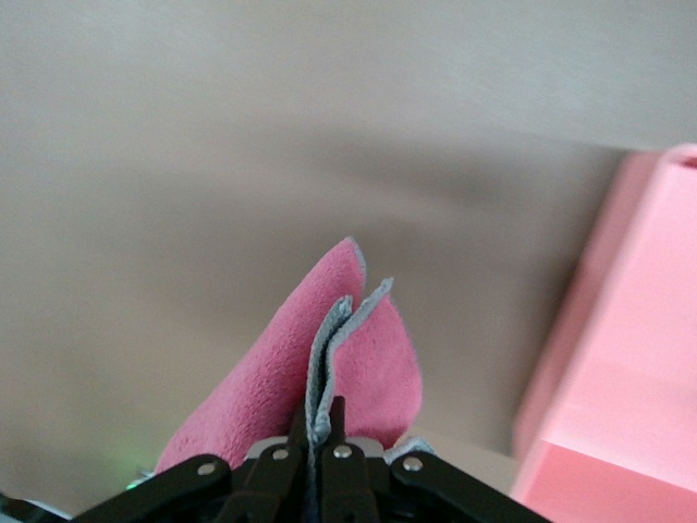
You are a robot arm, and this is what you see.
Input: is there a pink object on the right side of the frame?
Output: Yes, there's a smooth pink object on the right side.
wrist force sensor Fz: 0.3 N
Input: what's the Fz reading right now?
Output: 0.3 N
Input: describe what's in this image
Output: A black gripper is at the bottom with a folded pink cloth with grey edging at its fingers, against a plain greyish-beige surface with a pink plastic-looking bin at the right.
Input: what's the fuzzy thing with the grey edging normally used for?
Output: It's normally used for wiping and drying surfaces.
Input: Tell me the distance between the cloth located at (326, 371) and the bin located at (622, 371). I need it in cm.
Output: 35.7 cm.
